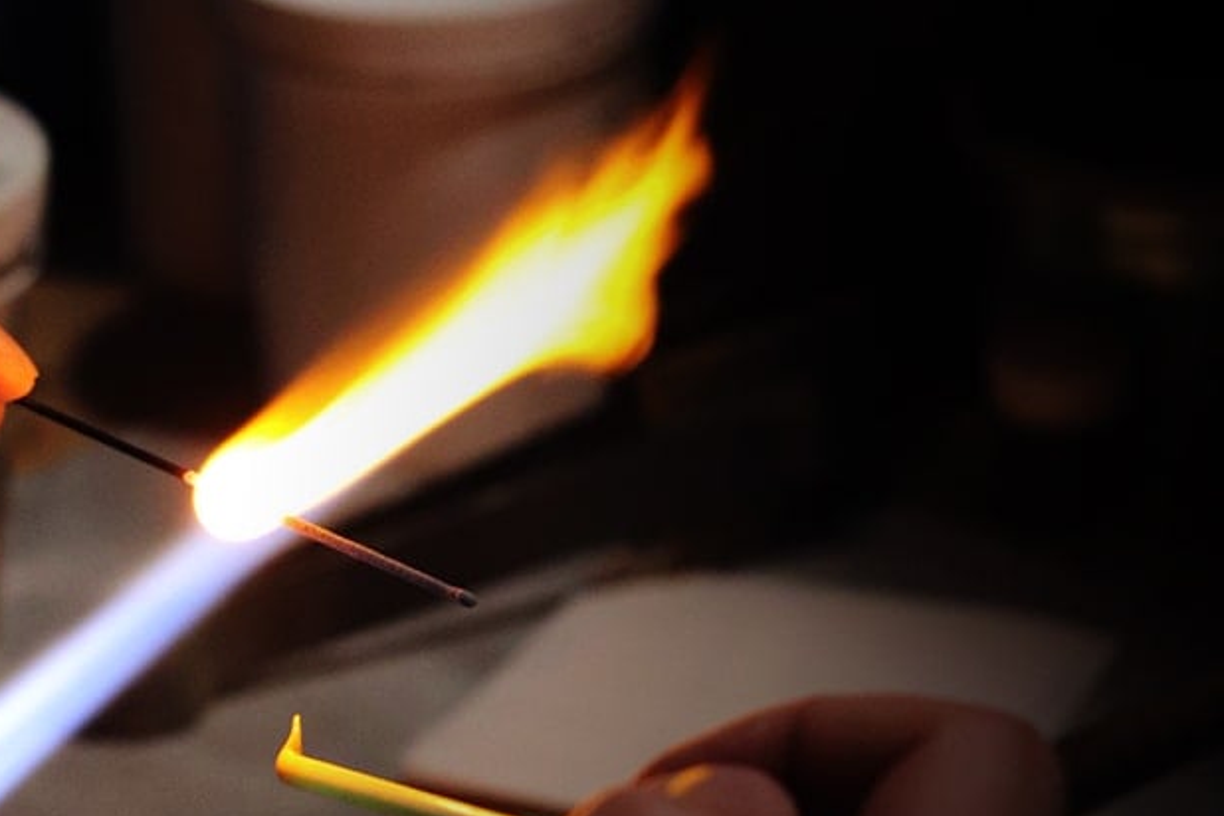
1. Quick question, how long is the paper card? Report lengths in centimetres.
About 15.0 cm.
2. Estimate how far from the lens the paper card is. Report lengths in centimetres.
About 85.4 cm.
